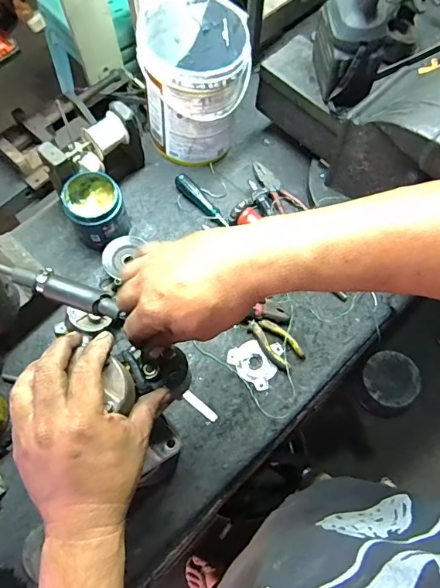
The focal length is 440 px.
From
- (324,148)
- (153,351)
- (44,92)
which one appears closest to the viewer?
(153,351)

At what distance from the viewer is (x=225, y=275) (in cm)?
34.2

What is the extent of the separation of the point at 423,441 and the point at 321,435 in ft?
1.377

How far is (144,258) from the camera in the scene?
1.321 ft

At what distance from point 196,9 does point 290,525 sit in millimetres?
789

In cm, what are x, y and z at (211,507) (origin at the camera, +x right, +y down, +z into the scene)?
(-1.3, 32.6, 64.7)

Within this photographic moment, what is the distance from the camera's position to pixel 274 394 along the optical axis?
69.7 centimetres

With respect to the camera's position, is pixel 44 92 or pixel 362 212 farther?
pixel 44 92

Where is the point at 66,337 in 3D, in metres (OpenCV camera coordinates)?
(-0.131, 0.038, 0.383)

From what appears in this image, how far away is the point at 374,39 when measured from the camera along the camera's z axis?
24.98 inches

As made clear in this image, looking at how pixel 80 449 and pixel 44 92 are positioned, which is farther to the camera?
pixel 44 92

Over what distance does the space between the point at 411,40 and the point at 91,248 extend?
30.48 inches

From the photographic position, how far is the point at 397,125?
1.958 ft

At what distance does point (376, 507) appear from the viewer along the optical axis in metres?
0.408

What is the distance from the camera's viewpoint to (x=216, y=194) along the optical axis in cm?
84.4

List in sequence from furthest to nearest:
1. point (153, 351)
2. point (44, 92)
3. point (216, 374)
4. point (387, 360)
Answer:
point (44, 92), point (387, 360), point (216, 374), point (153, 351)

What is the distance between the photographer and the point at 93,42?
117.1 centimetres

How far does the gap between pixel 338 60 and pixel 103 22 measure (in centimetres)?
74.7

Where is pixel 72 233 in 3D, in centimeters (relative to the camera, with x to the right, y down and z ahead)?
(-26.0, -10.5, 80.2)

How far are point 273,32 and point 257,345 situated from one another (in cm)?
70.4

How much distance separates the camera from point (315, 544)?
1.127 feet
